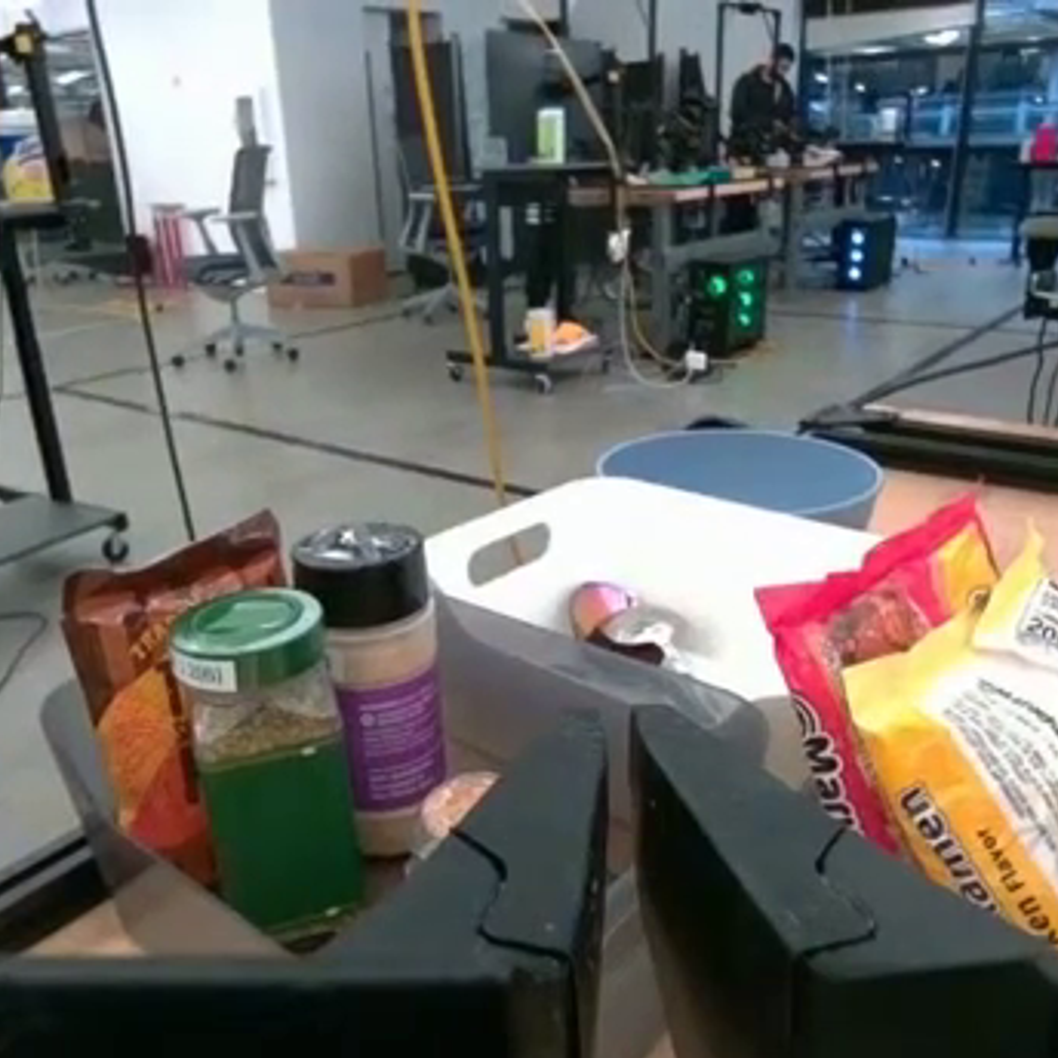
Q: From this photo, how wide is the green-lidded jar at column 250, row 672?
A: Just about 1.6in.
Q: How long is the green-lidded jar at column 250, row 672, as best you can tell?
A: around 4.2in
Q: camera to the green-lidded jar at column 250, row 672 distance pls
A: Depth: 10.8in.
